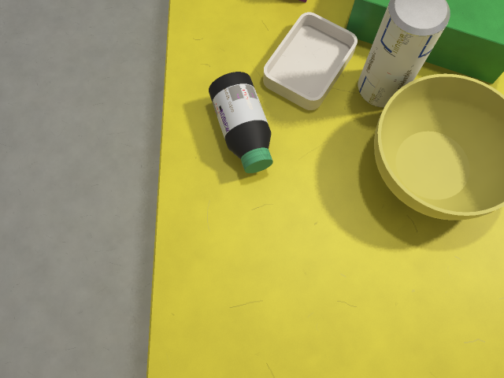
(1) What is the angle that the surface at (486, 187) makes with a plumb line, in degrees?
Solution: 43
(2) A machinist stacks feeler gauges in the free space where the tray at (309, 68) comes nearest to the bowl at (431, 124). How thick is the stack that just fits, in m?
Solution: 0.067
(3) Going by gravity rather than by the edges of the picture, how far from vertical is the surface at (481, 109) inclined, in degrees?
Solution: 20
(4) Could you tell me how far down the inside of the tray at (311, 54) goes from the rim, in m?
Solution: 0.018
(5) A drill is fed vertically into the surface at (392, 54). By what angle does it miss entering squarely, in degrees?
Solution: 90
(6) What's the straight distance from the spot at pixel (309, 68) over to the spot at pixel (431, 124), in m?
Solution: 0.147
